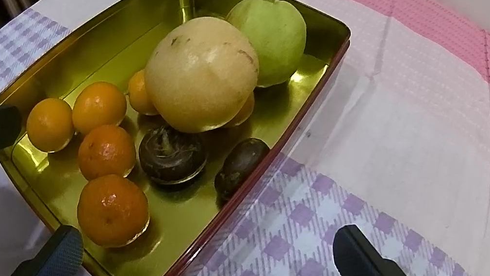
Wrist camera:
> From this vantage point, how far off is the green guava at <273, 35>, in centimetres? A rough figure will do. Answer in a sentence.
The green guava at <273, 35> sits 19 centimetres from the camera.
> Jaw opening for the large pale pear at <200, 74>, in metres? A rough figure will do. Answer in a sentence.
To grasp the large pale pear at <200, 74>, the gripper must open about 0.06 metres.
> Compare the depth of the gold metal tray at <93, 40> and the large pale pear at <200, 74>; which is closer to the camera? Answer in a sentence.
Between the gold metal tray at <93, 40> and the large pale pear at <200, 74>, the one closer to the camera is the large pale pear.
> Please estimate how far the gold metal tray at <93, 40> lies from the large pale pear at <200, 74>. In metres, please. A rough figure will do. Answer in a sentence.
The real-world distance between the gold metal tray at <93, 40> and the large pale pear at <200, 74> is approximately 0.13 metres.
